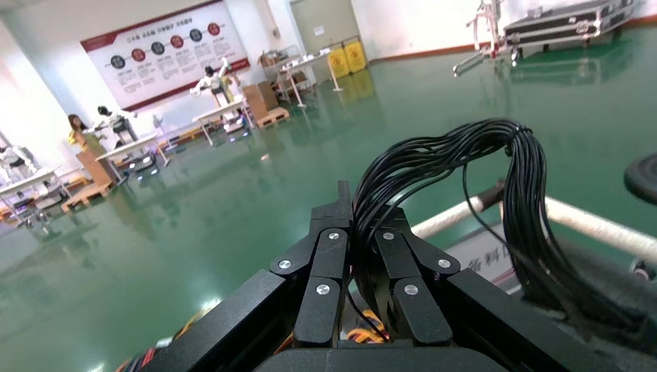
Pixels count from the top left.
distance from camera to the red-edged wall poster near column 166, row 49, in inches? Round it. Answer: 362 in.
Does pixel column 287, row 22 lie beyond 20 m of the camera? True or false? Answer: false
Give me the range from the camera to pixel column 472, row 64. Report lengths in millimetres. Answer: It's 7238 mm away.
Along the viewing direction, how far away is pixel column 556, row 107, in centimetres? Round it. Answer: Maybe 419 cm.
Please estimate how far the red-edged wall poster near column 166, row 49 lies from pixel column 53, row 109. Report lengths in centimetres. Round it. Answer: 311 cm or so.
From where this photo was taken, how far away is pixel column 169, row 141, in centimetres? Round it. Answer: Roughly 931 cm from the viewpoint.
